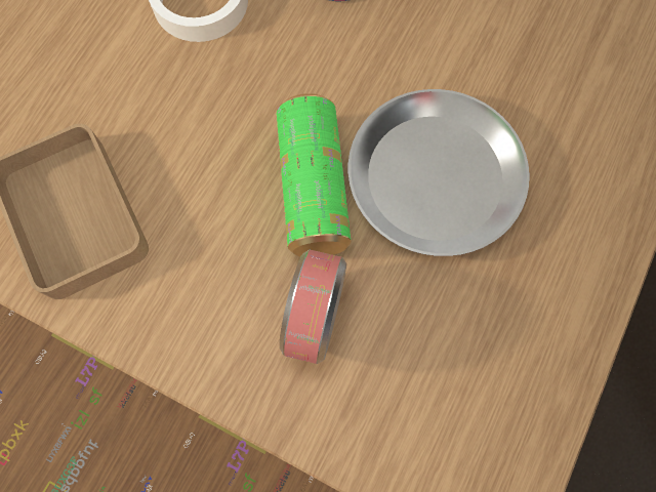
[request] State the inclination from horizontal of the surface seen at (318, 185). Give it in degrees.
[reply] 7°
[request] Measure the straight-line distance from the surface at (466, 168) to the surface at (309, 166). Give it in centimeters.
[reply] 15.1 cm
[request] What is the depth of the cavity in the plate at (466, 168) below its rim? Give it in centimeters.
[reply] 1.7 cm
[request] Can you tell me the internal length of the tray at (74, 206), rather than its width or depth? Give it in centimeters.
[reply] 12.6 cm
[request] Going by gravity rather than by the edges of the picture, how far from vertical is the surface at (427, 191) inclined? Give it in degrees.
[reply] 90°
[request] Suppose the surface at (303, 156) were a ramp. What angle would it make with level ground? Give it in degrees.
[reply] 13°
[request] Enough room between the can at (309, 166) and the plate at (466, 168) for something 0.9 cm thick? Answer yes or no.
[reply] no
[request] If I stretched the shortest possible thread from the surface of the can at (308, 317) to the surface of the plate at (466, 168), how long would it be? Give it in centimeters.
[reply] 4.6 cm
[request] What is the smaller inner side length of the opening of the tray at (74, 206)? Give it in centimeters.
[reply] 8.8 cm
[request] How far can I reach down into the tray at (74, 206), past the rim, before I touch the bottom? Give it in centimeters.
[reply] 2.5 cm
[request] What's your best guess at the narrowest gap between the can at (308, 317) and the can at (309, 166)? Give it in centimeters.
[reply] 0.6 cm
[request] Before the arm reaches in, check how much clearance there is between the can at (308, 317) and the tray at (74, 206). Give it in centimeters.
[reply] 13.8 cm
